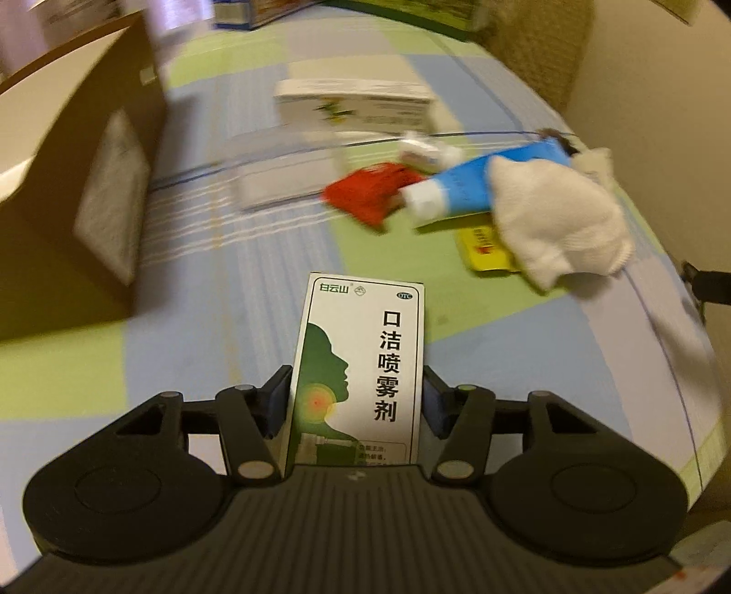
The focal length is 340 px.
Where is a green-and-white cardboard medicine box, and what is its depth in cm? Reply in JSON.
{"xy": [359, 359], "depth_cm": 13.4}
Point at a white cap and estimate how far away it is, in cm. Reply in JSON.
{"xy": [425, 198], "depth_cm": 19.9}
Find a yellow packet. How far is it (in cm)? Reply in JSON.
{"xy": [483, 252], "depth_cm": 20.2}
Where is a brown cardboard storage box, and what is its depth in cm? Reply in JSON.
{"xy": [100, 174], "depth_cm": 14.6}
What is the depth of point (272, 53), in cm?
34.0
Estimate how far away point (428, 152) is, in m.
0.23
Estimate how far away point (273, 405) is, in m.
0.11
